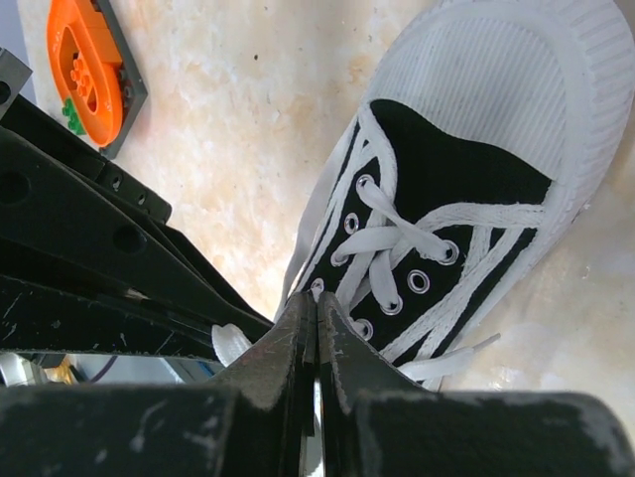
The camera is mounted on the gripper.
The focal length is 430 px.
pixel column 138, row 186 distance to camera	0.162 m
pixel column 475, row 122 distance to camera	0.133 m
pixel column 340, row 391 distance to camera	0.069 m
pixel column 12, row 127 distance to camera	0.129 m
